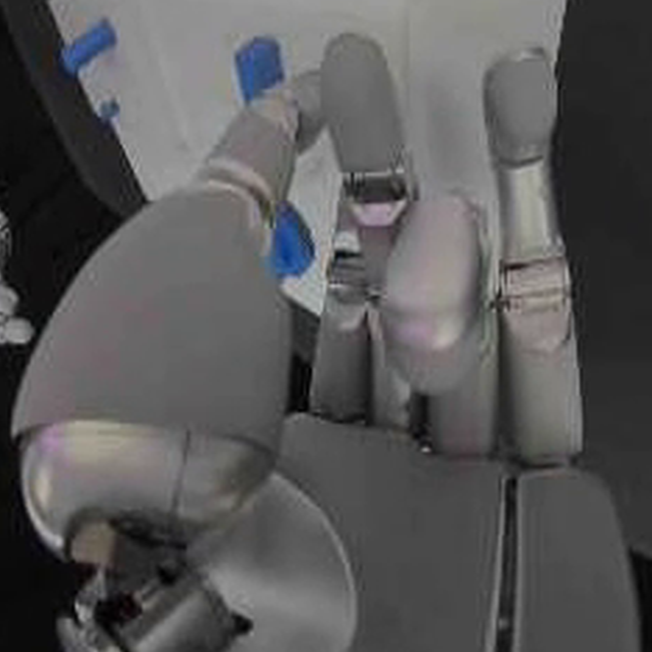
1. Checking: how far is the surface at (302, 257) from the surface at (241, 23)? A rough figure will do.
123 millimeters.
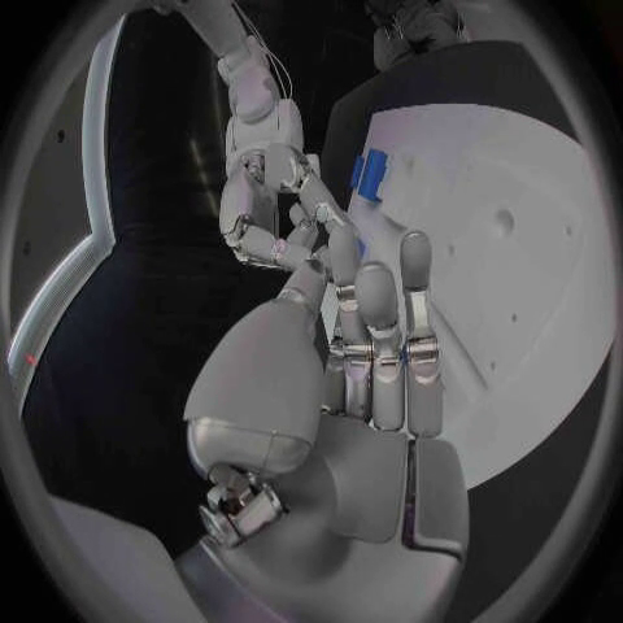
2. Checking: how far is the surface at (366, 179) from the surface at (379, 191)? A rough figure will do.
22 millimeters.
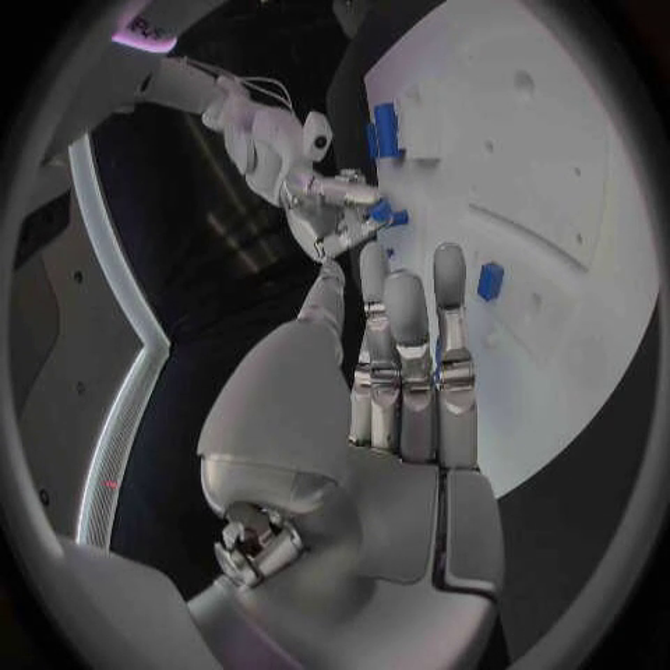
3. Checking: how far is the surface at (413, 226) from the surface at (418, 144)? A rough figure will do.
92 millimeters.
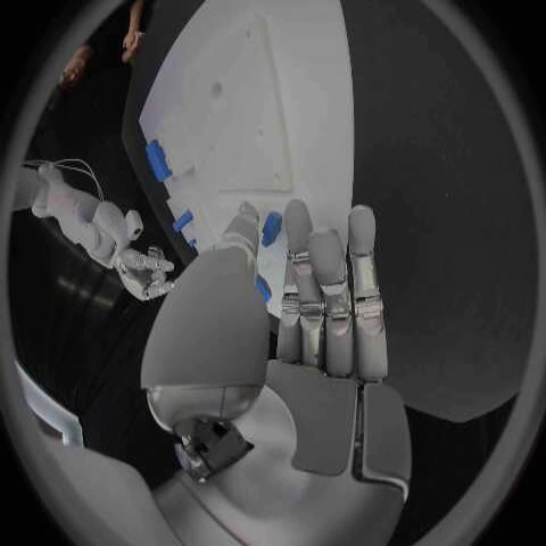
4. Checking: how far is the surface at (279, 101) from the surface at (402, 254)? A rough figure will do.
121 millimeters.
